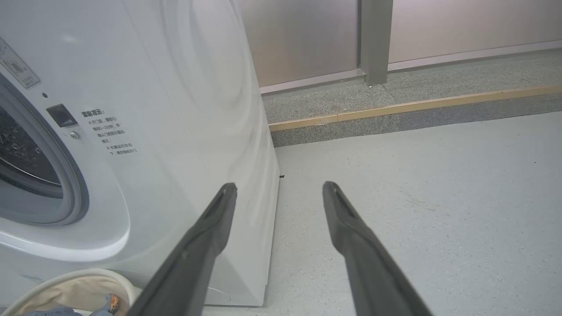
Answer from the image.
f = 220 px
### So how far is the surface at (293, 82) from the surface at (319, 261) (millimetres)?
894 mm

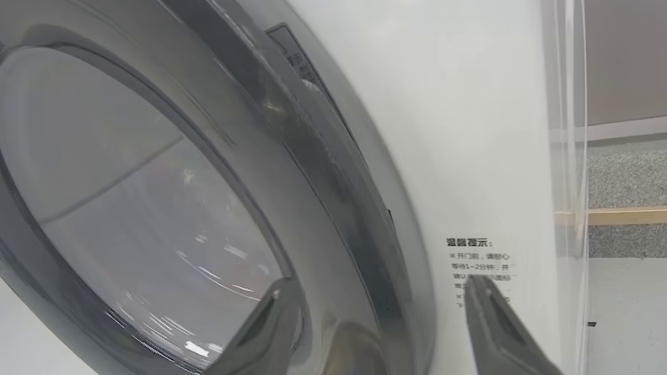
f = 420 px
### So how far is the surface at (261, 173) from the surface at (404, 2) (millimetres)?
92 mm

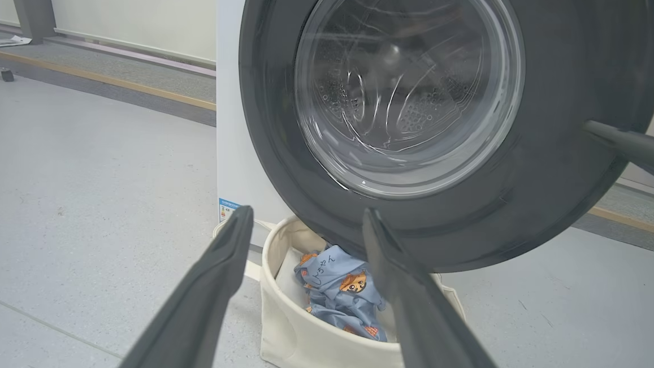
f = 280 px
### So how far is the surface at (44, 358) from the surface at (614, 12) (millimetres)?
981 mm

